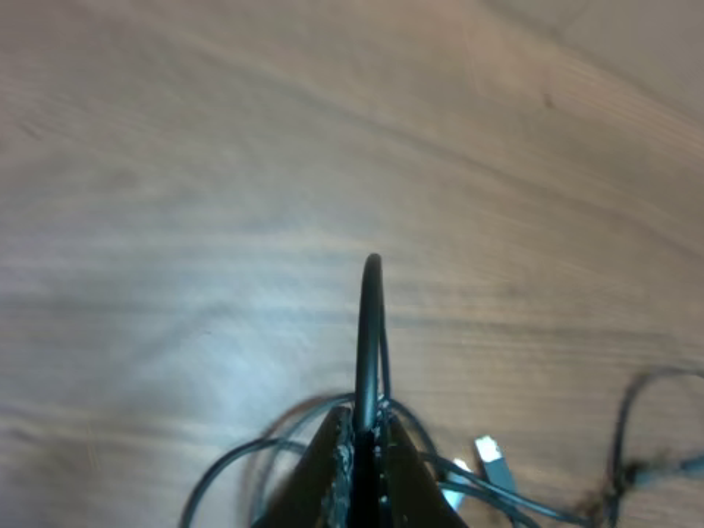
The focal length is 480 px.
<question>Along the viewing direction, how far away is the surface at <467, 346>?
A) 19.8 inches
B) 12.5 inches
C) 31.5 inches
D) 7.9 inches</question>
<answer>B</answer>
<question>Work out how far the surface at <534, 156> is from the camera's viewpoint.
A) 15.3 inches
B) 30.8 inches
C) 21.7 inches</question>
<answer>A</answer>
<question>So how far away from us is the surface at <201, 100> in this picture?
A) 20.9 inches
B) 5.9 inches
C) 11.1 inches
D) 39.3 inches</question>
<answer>C</answer>
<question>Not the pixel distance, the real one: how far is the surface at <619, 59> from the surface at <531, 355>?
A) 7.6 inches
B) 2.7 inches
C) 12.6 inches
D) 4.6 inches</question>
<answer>C</answer>
